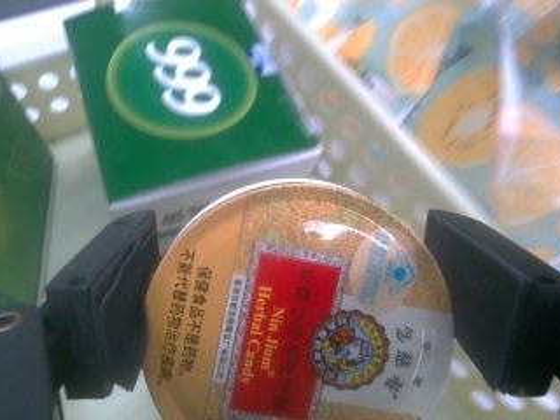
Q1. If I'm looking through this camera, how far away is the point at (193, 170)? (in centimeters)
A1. 12.3

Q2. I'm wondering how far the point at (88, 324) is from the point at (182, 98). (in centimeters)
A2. 9.2

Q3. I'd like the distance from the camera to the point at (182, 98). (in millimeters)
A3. 133

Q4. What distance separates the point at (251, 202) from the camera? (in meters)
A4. 0.078

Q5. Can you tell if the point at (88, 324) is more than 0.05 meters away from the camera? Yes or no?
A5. yes

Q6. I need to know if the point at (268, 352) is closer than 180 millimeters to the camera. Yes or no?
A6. yes

